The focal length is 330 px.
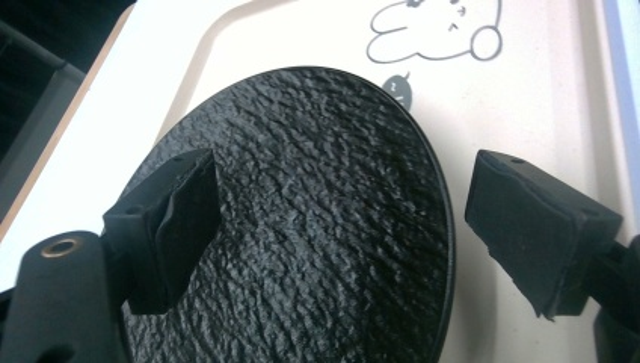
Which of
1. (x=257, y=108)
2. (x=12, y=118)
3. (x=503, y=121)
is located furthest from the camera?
(x=12, y=118)

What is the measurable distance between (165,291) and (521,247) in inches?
3.43

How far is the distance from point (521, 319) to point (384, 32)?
0.546 ft

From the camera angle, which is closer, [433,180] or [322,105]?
[433,180]

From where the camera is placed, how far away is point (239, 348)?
0.13 meters

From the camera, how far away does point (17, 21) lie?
4.237 ft

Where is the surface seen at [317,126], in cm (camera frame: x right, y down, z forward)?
(-0.1, -2.6, 15.6)

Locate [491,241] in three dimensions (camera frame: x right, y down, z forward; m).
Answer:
(0.048, 0.017, 0.092)

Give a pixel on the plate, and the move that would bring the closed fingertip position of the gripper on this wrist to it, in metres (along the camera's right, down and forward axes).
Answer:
[302,227], offset (-0.017, 0.017, 0.025)

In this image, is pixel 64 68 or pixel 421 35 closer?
pixel 421 35

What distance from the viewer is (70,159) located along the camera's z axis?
1.136 feet

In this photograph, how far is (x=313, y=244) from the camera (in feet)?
0.43

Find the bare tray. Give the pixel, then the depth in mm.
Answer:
[527, 114], 137 mm

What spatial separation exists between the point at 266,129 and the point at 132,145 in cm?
18.8

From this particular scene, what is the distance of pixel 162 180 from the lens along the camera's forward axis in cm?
8.4

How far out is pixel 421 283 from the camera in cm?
10.7

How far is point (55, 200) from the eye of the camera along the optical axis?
32.0cm

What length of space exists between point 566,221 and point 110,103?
1.365ft

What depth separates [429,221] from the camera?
11.4 cm
